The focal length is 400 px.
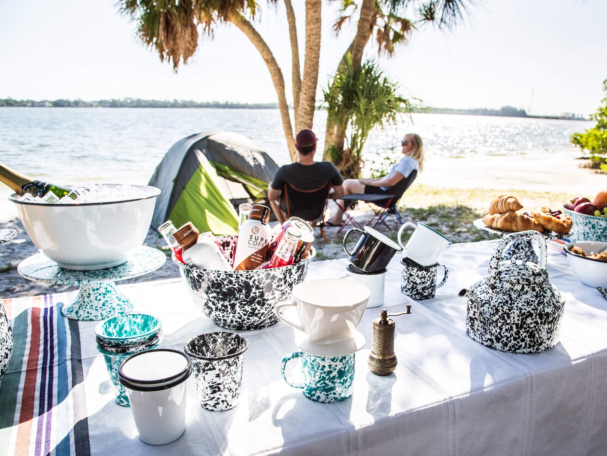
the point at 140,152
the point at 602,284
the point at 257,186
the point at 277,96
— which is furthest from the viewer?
the point at 140,152

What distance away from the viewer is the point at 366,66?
6411 millimetres

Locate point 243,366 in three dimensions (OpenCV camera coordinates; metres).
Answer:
(-0.13, 0.30, 0.86)

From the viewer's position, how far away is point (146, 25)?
235 inches

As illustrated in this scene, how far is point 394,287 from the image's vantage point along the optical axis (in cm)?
130

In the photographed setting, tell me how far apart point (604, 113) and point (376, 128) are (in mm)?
11523

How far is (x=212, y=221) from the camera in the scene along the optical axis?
4754 mm

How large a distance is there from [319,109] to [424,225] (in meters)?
5.75

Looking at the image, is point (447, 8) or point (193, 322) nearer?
point (193, 322)

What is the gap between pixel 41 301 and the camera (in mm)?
1234

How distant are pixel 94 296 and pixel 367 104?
5854mm

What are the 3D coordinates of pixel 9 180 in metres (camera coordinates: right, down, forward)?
(-0.79, -0.13, 1.07)

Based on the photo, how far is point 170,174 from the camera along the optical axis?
504cm

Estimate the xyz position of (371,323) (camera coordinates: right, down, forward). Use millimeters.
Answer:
(178, 249, 1043)

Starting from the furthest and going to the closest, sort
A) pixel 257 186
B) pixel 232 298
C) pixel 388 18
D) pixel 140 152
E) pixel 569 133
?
pixel 569 133, pixel 140 152, pixel 388 18, pixel 257 186, pixel 232 298

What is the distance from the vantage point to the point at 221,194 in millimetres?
5000

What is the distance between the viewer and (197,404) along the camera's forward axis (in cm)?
73

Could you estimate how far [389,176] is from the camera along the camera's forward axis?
5012 mm

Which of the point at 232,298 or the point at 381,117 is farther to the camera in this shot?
the point at 381,117

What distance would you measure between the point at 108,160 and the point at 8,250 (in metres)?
16.5

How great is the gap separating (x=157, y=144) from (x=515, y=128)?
203 ft

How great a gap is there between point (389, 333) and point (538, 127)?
269ft

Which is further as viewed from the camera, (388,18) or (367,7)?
(388,18)
